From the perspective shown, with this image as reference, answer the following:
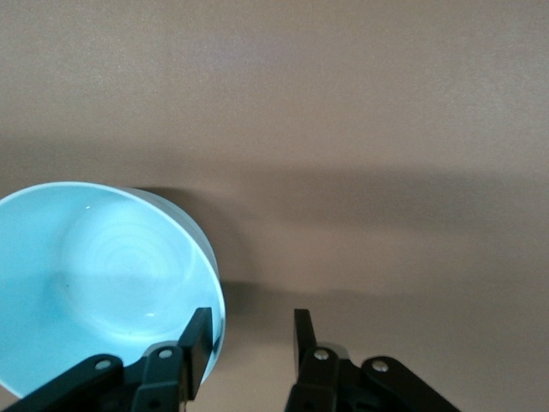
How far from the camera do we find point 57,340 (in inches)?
7.06

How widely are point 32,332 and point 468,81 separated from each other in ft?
0.842

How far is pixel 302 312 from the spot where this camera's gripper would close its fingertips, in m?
0.028

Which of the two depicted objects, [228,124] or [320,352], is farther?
[228,124]

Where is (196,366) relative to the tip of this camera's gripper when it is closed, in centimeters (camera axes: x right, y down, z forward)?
(-2.1, 0.4, -3.3)

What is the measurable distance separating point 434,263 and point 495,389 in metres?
0.096

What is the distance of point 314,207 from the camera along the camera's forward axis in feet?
0.582

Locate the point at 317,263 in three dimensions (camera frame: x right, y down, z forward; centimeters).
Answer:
(2.3, 3.1, 18.5)

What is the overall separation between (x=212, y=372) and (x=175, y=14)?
200mm

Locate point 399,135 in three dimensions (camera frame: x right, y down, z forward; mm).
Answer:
(62, -37, 168)

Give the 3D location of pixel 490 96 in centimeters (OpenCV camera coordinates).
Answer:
(10.6, -5.5, 16.3)

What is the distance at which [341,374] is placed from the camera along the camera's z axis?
0.366ft

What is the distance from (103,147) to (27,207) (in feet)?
0.146

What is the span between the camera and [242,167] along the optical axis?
0.567ft

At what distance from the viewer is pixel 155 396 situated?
0.089m

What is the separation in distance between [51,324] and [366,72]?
0.699ft

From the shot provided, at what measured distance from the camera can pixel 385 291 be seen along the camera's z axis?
7.42 inches

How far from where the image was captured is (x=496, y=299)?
0.189 m

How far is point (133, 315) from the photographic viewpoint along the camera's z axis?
0.192 m

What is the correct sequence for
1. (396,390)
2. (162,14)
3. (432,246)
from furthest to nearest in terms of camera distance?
(432,246) > (162,14) > (396,390)

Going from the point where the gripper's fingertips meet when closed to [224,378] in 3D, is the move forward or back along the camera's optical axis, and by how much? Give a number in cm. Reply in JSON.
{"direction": "forward", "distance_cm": 4.1}

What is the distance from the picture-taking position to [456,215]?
0.582 ft

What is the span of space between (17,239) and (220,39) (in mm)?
140

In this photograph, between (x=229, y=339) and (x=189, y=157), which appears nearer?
(x=189, y=157)

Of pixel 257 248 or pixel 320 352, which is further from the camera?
pixel 257 248

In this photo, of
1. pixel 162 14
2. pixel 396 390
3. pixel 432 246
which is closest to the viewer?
pixel 396 390

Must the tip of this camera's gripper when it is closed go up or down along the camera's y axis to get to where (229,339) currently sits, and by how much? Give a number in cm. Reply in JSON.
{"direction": "down", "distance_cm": 1.9}
